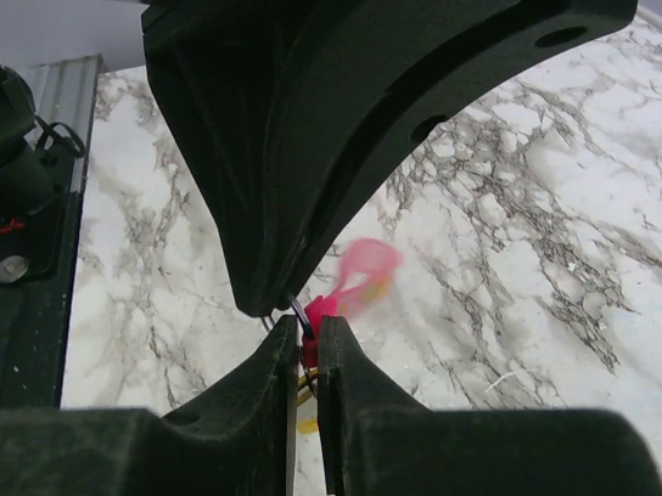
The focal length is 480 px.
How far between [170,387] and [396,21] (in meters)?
0.325

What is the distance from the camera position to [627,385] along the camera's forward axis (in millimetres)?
312

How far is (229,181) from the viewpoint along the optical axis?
0.439 ft

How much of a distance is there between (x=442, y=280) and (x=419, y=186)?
109 millimetres

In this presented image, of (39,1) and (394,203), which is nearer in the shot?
(394,203)

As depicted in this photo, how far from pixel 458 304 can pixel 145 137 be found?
384 millimetres

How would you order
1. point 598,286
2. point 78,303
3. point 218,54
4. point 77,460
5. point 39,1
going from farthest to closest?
1. point 39,1
2. point 78,303
3. point 598,286
4. point 218,54
5. point 77,460

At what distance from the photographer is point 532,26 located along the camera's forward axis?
0.235 feet

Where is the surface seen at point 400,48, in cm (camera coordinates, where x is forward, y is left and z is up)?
(7.2, -1.0, 3.0)

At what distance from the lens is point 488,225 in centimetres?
41.2

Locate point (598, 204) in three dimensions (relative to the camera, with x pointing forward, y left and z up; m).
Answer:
(0.418, -0.235, 0.038)

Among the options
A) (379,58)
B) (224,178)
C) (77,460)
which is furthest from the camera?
(224,178)

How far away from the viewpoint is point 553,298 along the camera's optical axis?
0.360m

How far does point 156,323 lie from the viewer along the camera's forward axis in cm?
37.2

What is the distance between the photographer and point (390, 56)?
0.074 metres

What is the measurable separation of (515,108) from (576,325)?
27.1 cm

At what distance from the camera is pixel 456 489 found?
0.099 ft

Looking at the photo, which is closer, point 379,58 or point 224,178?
point 379,58

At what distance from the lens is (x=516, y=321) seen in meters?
0.349

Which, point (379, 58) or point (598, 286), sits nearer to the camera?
point (379, 58)

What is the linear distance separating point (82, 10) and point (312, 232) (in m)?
0.662

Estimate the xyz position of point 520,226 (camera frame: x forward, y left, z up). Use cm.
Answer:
(40.9, -16.2, 1.8)

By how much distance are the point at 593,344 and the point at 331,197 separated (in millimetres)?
297
